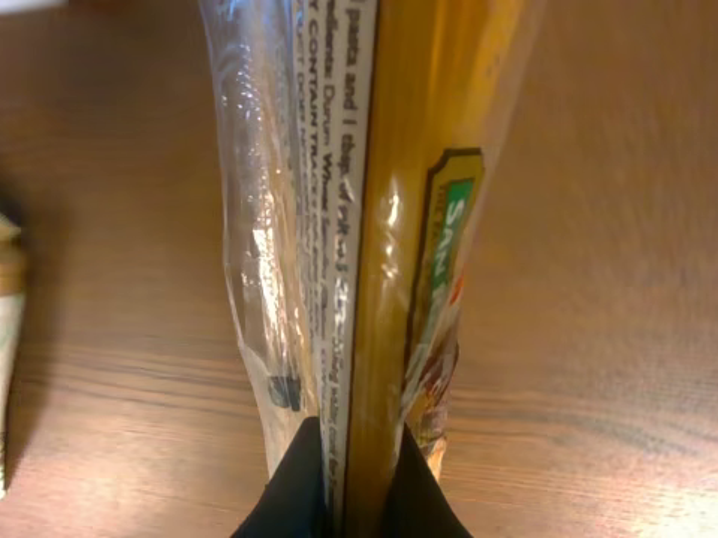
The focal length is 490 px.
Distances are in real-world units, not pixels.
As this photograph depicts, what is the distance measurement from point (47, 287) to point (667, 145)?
1.356 ft

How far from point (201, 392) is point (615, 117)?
298 millimetres

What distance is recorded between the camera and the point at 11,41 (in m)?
0.353

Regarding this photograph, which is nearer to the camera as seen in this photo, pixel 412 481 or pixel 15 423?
pixel 412 481

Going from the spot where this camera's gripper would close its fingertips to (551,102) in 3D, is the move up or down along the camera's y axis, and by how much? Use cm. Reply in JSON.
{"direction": "up", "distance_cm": 12.2}

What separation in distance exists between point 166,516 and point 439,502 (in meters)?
0.352

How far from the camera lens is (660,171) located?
0.794 feet

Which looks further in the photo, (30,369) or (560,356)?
(30,369)

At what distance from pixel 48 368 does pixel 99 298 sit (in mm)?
77

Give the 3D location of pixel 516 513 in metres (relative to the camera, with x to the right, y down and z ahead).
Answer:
(0.089, 0.138, 0.274)

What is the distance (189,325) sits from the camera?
326mm

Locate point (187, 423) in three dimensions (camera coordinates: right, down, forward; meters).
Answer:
(-0.118, 0.107, 0.333)

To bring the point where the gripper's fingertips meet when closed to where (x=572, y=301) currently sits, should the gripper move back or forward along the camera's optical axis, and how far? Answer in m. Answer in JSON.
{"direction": "forward", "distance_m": 0.163}

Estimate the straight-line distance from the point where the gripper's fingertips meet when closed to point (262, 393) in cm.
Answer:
23.2

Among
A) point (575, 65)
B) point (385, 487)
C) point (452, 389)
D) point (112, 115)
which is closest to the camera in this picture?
point (385, 487)

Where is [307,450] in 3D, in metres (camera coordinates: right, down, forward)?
(-0.008, 0.029, 0.078)

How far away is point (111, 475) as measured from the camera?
357 mm

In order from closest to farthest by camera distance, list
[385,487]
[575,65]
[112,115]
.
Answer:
[385,487] < [575,65] < [112,115]

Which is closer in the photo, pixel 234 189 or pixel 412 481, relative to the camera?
pixel 412 481

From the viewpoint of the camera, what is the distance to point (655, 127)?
241 mm

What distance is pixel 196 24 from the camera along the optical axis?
0.308m

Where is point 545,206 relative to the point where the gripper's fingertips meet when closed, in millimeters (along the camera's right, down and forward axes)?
(100, -67, 163)

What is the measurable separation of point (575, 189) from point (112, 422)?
346mm

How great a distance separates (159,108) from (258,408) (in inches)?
8.27

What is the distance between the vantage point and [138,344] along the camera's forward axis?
1.115ft

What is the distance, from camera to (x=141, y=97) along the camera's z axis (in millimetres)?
324

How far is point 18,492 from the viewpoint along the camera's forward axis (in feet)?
1.267
